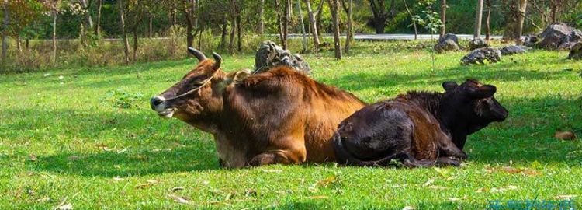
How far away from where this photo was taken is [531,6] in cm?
4869

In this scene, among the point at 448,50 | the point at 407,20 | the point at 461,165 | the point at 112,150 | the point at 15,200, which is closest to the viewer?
the point at 15,200

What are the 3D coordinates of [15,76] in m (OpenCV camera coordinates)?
(-11.57, -1.19, 34.50)

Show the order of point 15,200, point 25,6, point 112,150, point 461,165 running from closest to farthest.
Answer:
1. point 15,200
2. point 461,165
3. point 112,150
4. point 25,6

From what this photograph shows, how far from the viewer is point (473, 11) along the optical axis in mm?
58844

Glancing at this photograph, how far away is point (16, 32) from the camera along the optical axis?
133ft

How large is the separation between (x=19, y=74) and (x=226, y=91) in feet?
91.8

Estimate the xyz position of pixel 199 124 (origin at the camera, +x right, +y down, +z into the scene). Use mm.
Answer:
(-1169, 244, 10523)

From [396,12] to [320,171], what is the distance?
58.6m

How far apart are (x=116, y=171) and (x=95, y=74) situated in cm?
2362

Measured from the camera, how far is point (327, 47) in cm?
3900

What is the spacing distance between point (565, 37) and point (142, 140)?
19.9 m

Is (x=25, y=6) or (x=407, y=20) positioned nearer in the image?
(x=25, y=6)

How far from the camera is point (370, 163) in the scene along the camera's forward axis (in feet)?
32.4

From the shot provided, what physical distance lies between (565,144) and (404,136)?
10.0 ft

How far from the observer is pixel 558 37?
2923 cm

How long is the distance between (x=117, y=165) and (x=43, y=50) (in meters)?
34.6

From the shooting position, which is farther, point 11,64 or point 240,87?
point 11,64

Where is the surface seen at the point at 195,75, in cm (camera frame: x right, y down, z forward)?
(-121, -37, 1038)

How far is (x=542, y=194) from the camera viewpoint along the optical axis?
7.37 m

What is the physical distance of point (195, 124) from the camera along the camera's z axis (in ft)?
34.7

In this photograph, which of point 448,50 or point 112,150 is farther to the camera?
point 448,50

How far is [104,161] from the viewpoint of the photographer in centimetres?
1135
